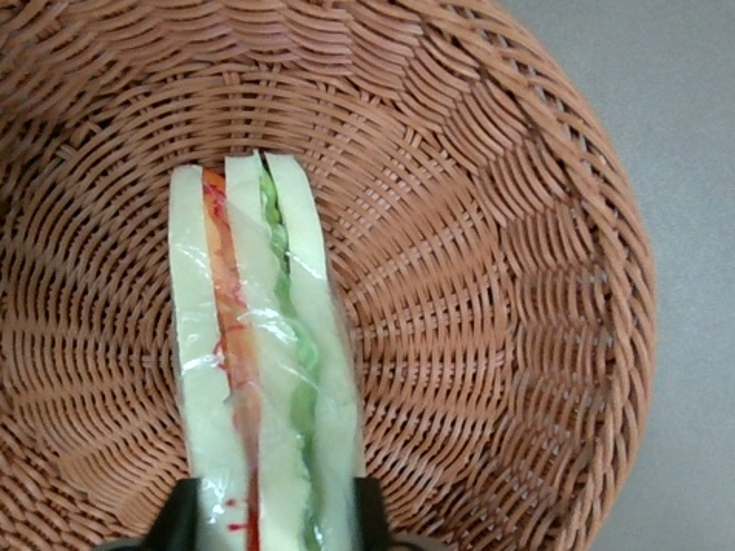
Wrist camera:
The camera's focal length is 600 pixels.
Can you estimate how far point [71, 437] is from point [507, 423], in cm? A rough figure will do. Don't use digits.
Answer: nineteen centimetres
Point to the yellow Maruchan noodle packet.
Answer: no yellow Maruchan noodle packet in view
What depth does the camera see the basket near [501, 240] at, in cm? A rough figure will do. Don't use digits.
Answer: twenty-four centimetres
